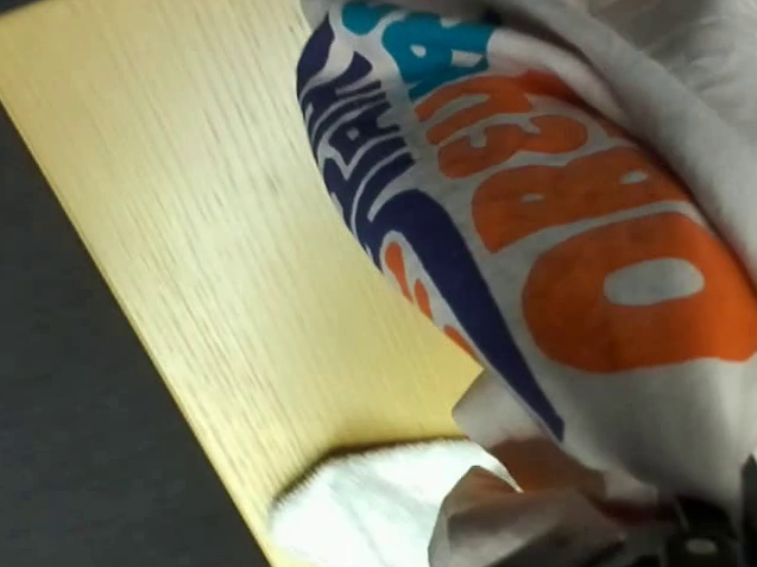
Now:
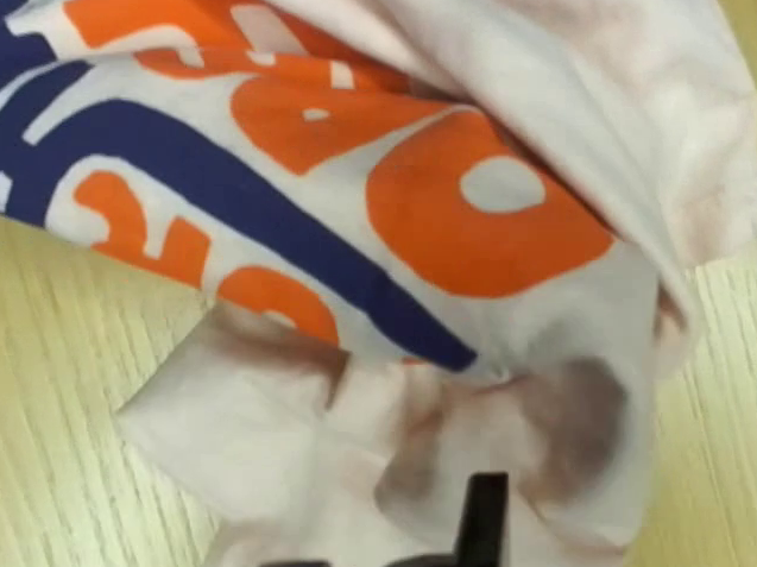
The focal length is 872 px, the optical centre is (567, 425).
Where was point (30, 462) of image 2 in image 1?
[280, 272]
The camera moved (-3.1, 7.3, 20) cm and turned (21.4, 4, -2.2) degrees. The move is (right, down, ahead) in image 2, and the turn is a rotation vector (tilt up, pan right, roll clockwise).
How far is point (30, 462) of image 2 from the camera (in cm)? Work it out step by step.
Match in image 1: (280, 272)
Lens distortion: small
With the camera's turn undone = (280, 272) rotated by (-21.4, -4, 2.2) degrees = (209, 589)
Parallax in x = 209 - 30 = 179 px
Pixels from centre = 209 - 567 = -358 px
Depth = (focal length * move right - pixels from centre * move ahead) / parallax = (872 * (-3.1) - (-358) * 20) / 179 = (-2703.2 - (-7160)) / 179 = 4456.8 / 179 = 24.9 cm
